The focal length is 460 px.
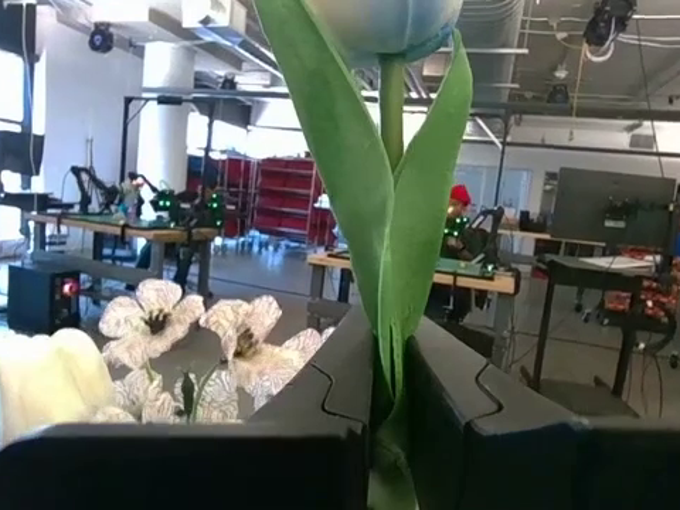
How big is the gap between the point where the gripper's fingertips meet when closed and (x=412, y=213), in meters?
0.035

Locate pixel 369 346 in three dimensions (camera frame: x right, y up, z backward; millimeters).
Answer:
(5, -16, -83)

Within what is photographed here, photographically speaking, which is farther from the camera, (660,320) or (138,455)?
(660,320)

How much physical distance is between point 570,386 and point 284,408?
337.6cm

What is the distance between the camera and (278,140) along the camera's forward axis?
523.7 cm

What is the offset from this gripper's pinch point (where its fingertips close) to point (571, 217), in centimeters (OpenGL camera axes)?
(136.4, 24.0, -258.5)

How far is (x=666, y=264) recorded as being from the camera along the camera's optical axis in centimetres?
240.6

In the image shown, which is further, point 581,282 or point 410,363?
point 581,282

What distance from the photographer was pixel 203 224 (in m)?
3.307

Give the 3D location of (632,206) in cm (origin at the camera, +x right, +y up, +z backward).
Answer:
(170.1, 28.4, -261.9)

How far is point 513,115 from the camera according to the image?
4764 mm

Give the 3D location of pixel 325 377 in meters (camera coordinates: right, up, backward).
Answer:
(-0.002, -0.019, -0.070)

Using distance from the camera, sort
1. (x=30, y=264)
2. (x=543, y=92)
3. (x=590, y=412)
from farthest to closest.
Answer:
1. (x=543, y=92)
2. (x=30, y=264)
3. (x=590, y=412)

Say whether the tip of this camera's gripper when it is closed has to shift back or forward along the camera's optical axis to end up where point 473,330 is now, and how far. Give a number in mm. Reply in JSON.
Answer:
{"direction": "forward", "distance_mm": 2318}

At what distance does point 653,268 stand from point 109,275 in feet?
10.924

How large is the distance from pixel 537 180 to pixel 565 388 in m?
2.511

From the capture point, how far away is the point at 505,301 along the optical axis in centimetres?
264.0

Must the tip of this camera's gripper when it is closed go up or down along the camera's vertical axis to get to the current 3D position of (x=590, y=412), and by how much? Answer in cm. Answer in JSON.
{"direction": "down", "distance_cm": 89.2}

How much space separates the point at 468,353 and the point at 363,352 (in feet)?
0.060

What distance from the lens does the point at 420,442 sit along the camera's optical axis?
0.273ft

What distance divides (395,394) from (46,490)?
5.9 cm

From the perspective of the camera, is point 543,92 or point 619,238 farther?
point 543,92

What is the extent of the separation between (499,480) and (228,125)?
18.016 ft

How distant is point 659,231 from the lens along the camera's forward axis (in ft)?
8.440

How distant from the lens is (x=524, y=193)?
470.8cm

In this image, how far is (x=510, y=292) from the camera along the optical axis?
2451 mm

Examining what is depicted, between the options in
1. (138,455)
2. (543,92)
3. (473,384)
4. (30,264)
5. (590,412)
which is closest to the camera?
(138,455)
